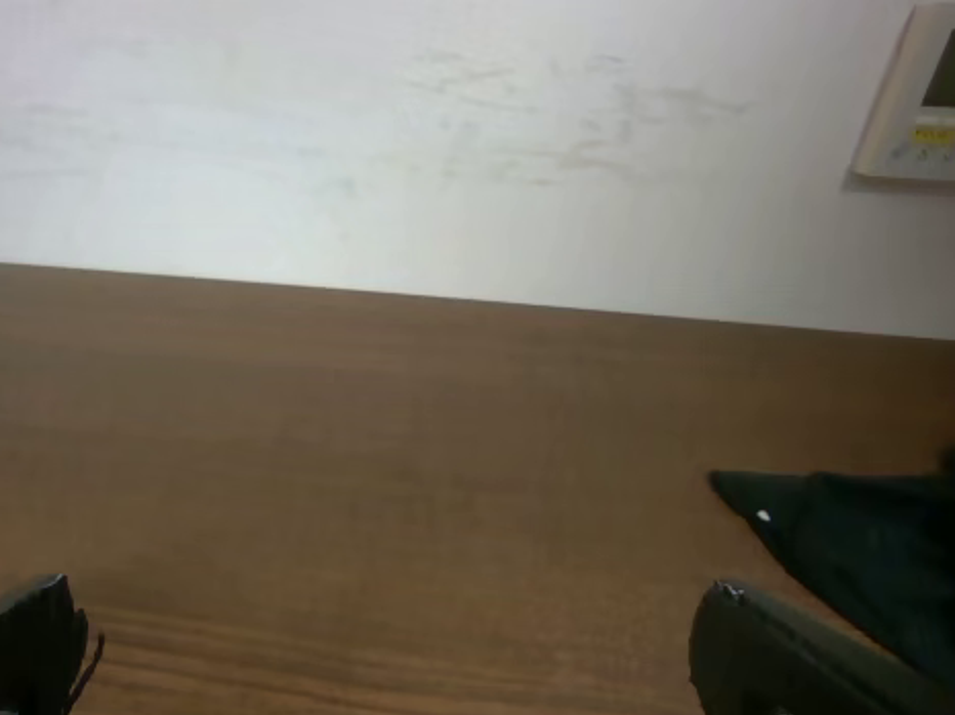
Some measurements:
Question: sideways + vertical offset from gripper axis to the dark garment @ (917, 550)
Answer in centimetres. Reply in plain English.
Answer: It's 27.9 cm right and 16.1 cm down.

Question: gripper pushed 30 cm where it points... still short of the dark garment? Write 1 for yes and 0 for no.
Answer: 0

